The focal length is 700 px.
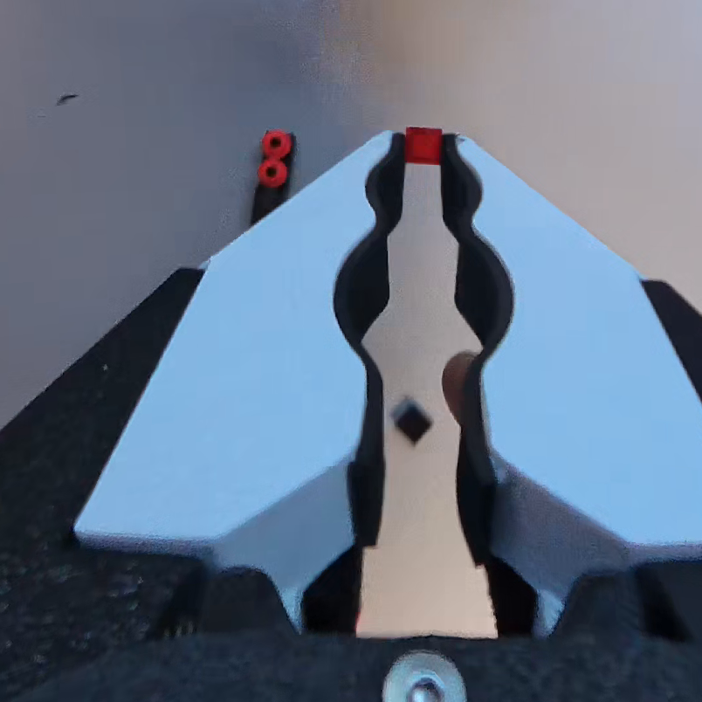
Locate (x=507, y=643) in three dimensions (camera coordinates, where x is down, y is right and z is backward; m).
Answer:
(0.021, 0.012, -0.057)

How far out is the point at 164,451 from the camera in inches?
3.05

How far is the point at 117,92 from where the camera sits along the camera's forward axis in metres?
0.197

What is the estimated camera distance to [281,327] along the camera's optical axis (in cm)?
8.9

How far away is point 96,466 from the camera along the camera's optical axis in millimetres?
77

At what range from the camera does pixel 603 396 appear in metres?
0.077

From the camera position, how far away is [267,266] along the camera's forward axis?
9.8 centimetres

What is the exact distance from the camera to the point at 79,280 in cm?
20.2

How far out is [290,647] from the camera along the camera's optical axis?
0.194 feet

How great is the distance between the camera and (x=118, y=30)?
0.640 feet
